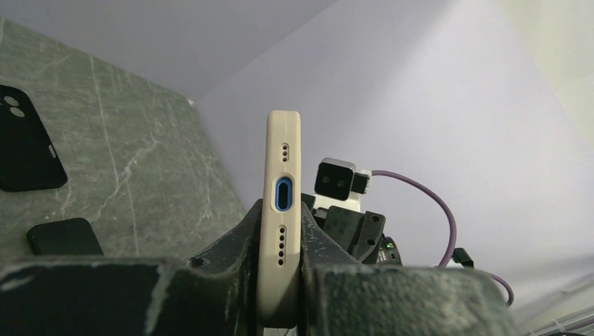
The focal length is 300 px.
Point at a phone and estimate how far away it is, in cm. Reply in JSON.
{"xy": [277, 286], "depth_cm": 8.3}
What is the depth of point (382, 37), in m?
0.848
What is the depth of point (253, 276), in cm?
8.7
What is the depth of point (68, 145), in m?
0.442
